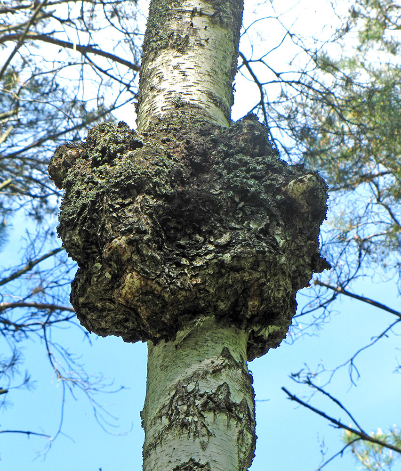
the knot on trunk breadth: 52 cm
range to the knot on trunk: 150 cm
